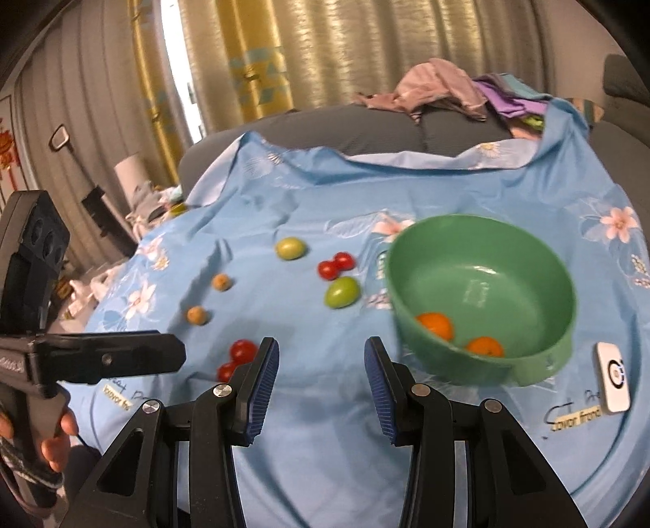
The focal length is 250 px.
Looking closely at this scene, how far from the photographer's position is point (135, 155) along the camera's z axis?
869 mm

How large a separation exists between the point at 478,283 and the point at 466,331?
0.077m

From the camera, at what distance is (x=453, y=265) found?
29.7 centimetres

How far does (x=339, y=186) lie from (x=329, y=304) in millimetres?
403

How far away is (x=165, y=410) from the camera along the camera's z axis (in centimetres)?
6.4

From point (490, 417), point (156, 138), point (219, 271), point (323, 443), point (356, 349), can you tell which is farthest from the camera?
point (156, 138)

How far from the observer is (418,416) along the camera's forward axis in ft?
0.224

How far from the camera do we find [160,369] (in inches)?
3.50

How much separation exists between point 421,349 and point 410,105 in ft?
2.074

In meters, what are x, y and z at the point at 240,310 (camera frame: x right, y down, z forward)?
(-0.114, 0.044, 0.328)

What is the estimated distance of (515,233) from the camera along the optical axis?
24.2cm

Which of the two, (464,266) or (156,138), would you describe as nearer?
(464,266)

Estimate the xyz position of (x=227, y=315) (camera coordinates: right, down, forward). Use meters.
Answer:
(-0.133, 0.051, 0.325)

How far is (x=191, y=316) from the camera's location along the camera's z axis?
0.306 metres

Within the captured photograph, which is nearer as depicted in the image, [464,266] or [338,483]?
[338,483]

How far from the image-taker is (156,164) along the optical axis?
105.0cm

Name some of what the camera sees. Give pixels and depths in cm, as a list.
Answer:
- green bowl [483,284]: 27.2 cm

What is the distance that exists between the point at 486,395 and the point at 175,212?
94.0 centimetres
